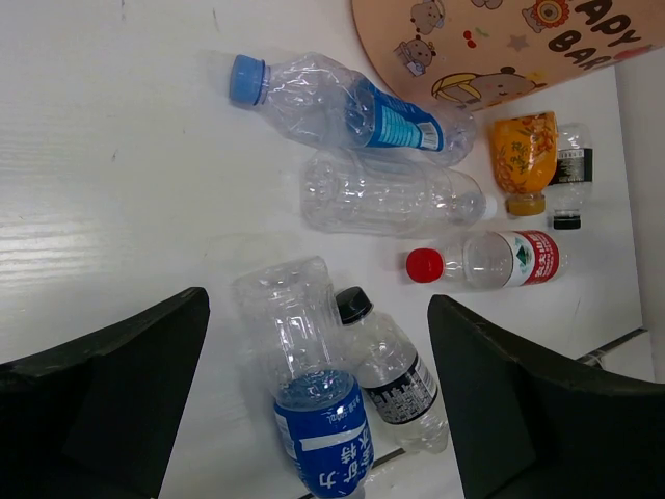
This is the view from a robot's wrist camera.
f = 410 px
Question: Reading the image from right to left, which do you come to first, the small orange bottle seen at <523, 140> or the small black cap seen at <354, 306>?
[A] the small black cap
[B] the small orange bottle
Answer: [B] the small orange bottle

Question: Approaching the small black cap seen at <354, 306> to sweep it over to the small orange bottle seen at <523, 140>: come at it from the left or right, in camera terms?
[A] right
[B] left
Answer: [B] left

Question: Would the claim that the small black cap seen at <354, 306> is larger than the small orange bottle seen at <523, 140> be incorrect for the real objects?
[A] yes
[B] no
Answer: [A] yes

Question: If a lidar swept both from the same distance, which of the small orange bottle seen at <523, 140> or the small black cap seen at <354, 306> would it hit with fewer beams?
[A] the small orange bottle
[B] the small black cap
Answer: [B] the small black cap

